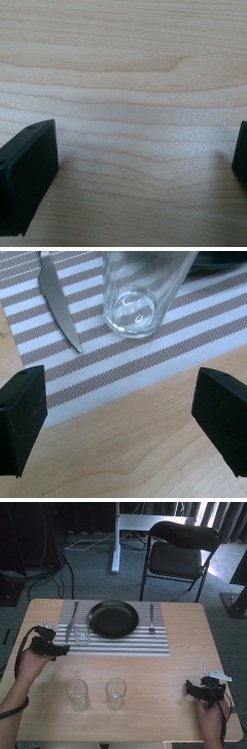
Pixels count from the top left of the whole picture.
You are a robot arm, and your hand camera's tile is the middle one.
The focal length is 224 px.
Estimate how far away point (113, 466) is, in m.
0.172
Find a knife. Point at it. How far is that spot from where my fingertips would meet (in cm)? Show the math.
Where the fingertips would meet: pixel (118, 389), depth ≈ 11.4 cm
Knife: pixel (59, 299), depth ≈ 21.9 cm
Ahead = object depth - fingertip depth = 21.9 - 11.4 = 10.5 cm
Right of the fingertips ≈ -4.9 cm
Down from the fingertips ≈ -8.1 cm
Distance = √(ahead² + right² + down²) = √(10.5² + (-4.9)² + (-8.1)²) = 14.1 cm
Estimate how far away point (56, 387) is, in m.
0.192
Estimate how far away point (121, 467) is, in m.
0.172
